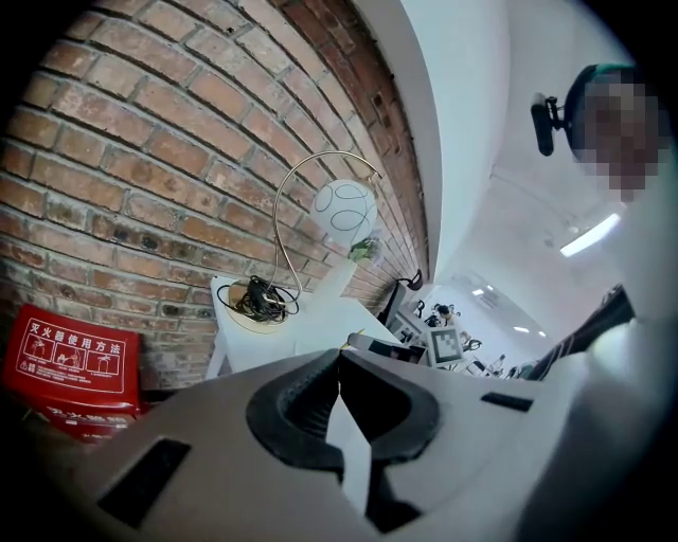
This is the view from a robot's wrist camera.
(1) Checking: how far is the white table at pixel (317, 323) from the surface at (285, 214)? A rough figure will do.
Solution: about 33 cm
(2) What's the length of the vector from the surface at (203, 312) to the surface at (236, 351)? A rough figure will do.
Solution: about 25 cm
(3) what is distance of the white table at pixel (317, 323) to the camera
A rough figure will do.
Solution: about 48 cm
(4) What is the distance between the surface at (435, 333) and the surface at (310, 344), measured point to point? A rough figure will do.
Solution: about 29 cm
